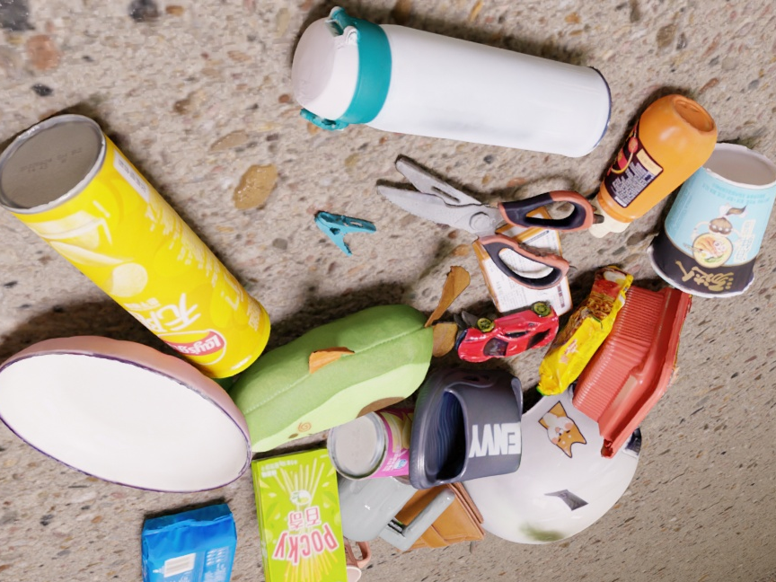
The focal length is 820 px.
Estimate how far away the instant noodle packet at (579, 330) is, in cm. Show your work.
Edges: (622, 269), (542, 395)
Real size across the view ≈ 15.8 cm
Size in pixels = √((622 − 542)² + (395 − 269)²) = 149 px
Depth = focal length × real size / size in pixels = 820 × 15.8 / 149 = 87.0 cm
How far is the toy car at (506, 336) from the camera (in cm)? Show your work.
Edges: (455, 348), (559, 320)
Real size across the view ≈ 10.6 cm
Size in pixels = √((559 − 455)² + (348 − 320)²) = 108 px
Depth = focal length × real size / size in pixels = 820 × 10.6 / 108 = 80.5 cm
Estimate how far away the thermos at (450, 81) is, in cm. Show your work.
Edges: (292, 57), (606, 131)
Real size across the view ≈ 21.6 cm
Size in pixels = √((606 − 292)² + (131 − 57)²) = 323 px
Depth = focal length × real size / size in pixels = 820 × 21.6 / 323 = 54.8 cm
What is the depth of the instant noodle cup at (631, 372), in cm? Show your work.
Edges: (690, 296), (601, 449)
Real size across the view ≈ 19.6 cm
Size in pixels = √((690 − 601)² + (449 − 296)²) = 177 px
Depth = focal length × real size / size in pixels = 820 × 19.6 / 177 = 90.8 cm
